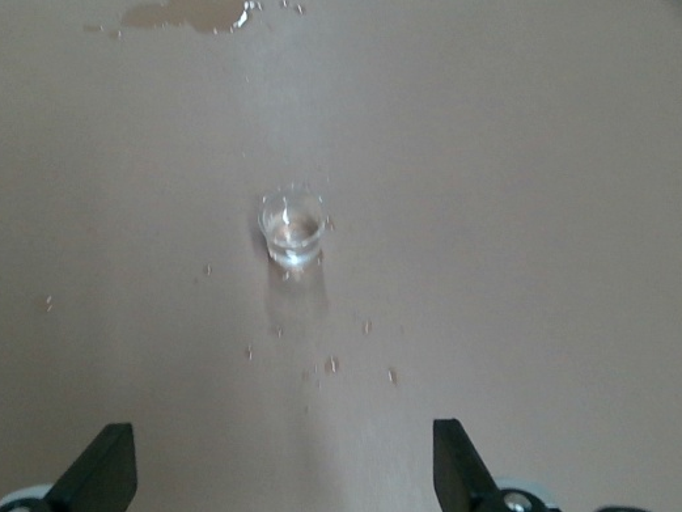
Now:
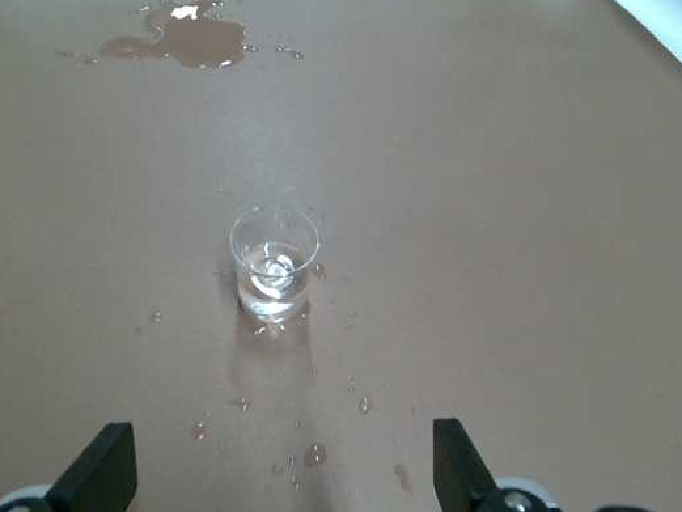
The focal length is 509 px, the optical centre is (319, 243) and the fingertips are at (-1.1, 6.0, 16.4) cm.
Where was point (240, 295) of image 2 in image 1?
[268, 251]
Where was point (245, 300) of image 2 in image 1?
[273, 255]
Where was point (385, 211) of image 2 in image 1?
[383, 167]
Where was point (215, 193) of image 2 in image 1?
[240, 159]
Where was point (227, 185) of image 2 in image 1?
[249, 151]
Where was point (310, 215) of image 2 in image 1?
[319, 176]
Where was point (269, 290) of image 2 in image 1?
[290, 247]
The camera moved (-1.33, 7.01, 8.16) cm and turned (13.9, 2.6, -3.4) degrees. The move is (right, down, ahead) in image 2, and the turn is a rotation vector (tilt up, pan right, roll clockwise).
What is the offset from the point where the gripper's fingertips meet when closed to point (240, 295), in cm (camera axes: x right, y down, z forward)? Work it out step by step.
In image 1: (268, 251)
Lens distortion: small
With the camera's turn undone = (268, 251) rotated by (-13.9, -2.6, 3.4) degrees = (238, 374)
Disparity in y = 374 - 295 = 79 px
Pixels from centre = 374 - 243 = 131 px
Depth = (focal length * move down - pixels from centre * move ahead) / disparity = (509 * 7.01 - 131 * 8.16) / 79 = (3568.09 - 1068.96) / 79 = 2499.13 / 79 = 31.6 cm
Right of the camera = (x - centre x) * depth / focal length = (240 - 319) * 31.6 / 509 = -4.9 cm
Down from the camera = (y - centre y) * depth / focal length = (295 - 243) * 31.6 / 509 = 3.2 cm
Offset = (right, down, depth) - fingertips = (-4.9, 3.2, 31.6) - (-1.1, 6.0, 16.4) = (-3.8, -2.8, 15.2) cm
If I closed now, would that point be between the fingertips? no
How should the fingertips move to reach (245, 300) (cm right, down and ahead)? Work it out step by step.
In image 1: (273, 255)
Lens distortion: small
With the camera's turn undone = (273, 255) rotated by (-13.9, -2.6, 3.4) degrees = (243, 378)
Disparity in y = 378 - 300 = 78 px
Pixels from centre = 378 - 243 = 135 px
Depth = (focal length * move down - pixels from centre * move ahead) / disparity = (509 * 7.01 - 135 * 8.16) / 78 = (3568.09 - 1101.6) / 78 = 2466.49 / 78 = 31.6 cm
Right of the camera = (x - centre x) * depth / focal length = (245 - 319) * 31.6 / 509 = -4.6 cm
Down from the camera = (y - centre y) * depth / focal length = (300 - 243) * 31.6 / 509 = 3.5 cm
Offset = (right, down, depth) - fingertips = (-4.6, 3.5, 31.6) - (-1.1, 6.0, 16.4) = (-3.5, -2.5, 15.2) cm
If I closed now, would that point be between the fingertips? no
